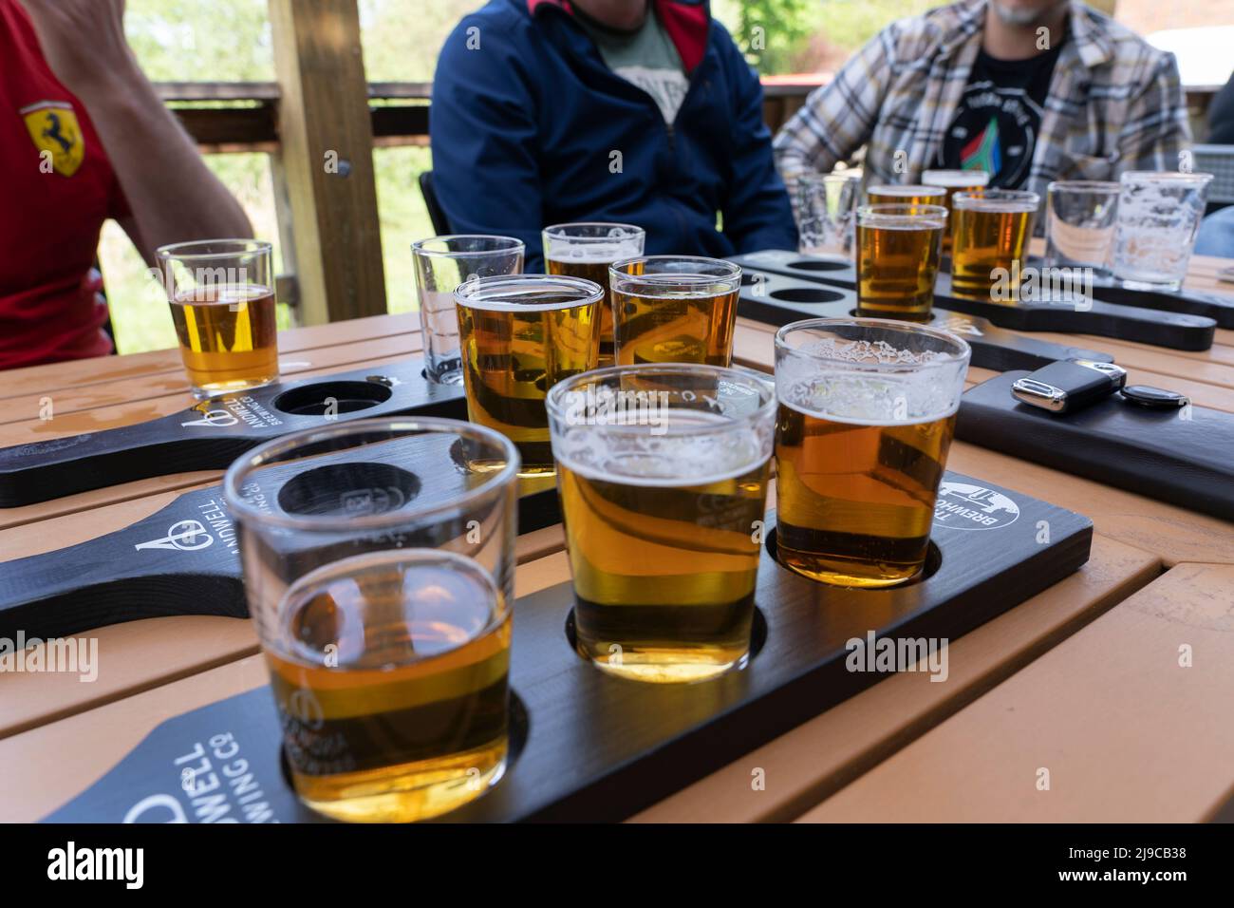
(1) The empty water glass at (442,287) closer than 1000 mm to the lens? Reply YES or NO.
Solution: YES
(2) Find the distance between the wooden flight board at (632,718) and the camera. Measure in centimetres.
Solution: 37.5
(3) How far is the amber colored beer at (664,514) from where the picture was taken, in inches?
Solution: 14.7
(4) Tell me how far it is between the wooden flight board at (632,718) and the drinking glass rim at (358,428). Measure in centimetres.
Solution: 11.8
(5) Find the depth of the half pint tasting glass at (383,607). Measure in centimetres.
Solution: 35.0
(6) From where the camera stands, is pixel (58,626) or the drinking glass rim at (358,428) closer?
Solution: drinking glass rim at (358,428)
